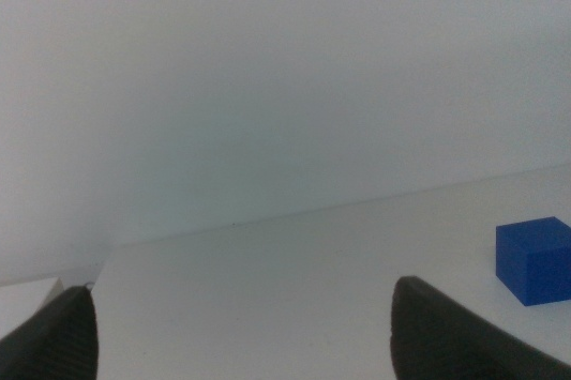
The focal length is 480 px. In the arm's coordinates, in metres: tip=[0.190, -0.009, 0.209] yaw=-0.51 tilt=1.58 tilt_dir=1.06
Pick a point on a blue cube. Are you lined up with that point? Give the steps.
Blue cube: at (534, 241)
Spot straight below the gripper: below the picture
Gap right in the picture ≈ 0.219 m
Gap up in the picture ≈ 0.247 m
Picture right, in the arm's axes = (cos(yaw), sin(yaw)) = (cos(-0.51), sin(-0.51)) = (0.873, -0.488)
Picture up, in the arm's axes = (-sin(yaw), cos(yaw)) = (0.488, 0.873)
Move = gap right × picture right + gap up × picture up = 0.219 × (0.873, -0.488) + 0.247 × (0.488, 0.873) = (0.312, 0.109) m
Goal = tip + move = (0.190, -0.009) + (0.312, 0.109) = (0.502, 0.100) m
Length of the move = √(0.312² + 0.109²) = 0.330 m
Lined up (within 0.02 m)? 0.330 ≥ 0.02, so no
